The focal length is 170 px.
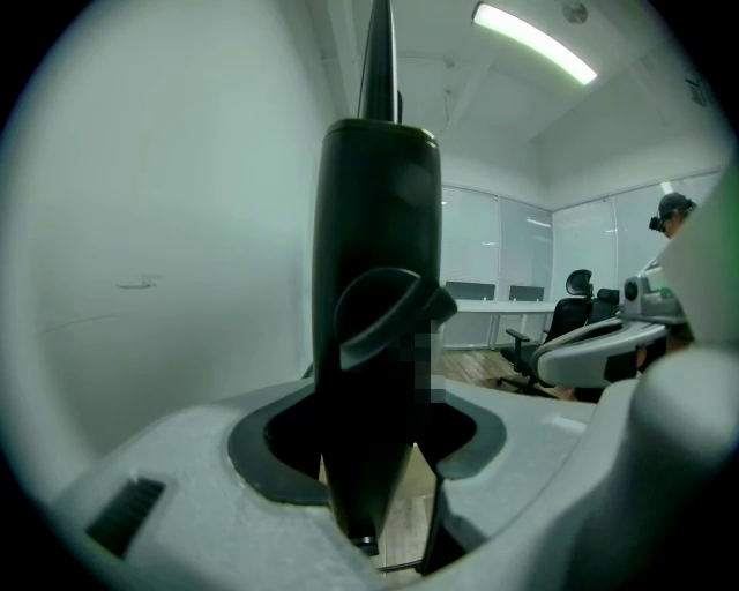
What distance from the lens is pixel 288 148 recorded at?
916 mm

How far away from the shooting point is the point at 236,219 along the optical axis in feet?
2.08

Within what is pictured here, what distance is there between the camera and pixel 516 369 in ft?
3.69

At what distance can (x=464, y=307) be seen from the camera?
1.93 meters

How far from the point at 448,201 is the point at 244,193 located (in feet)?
7.89

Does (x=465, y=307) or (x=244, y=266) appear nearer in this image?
(x=244, y=266)

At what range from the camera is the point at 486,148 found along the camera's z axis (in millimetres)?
1973

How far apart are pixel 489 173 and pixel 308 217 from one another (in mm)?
2688

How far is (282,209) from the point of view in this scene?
1.03 m

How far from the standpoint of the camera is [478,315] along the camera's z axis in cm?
225.2

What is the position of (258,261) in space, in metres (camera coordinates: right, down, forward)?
(-0.609, -0.176, 0.842)

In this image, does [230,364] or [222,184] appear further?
[230,364]

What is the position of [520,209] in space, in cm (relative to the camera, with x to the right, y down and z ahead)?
(235.2, -133.1, 208.2)

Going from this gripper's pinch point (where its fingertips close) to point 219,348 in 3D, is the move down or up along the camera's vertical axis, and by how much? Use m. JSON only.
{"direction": "down", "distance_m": 0.178}

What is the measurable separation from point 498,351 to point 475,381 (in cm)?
95.4

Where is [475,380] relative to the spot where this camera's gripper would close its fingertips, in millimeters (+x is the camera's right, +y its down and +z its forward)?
(1170, 925, 1566)

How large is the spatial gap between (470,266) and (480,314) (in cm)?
71.2

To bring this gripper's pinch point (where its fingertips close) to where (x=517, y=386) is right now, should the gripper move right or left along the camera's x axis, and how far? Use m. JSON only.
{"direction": "right", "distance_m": 1.538}

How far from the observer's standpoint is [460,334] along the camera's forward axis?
2303 mm

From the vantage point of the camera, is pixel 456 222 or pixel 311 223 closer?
pixel 311 223

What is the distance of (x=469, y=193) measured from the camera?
2.11m

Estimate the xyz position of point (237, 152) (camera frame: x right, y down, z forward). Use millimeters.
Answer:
(-591, -627, 530)

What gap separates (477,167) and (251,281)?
3143mm

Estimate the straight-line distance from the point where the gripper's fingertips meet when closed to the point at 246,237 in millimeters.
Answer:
930

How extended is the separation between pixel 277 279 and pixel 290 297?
0.23m

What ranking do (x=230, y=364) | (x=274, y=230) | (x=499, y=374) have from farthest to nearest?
(x=499, y=374) > (x=274, y=230) > (x=230, y=364)

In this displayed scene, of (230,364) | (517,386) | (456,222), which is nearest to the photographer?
(230,364)
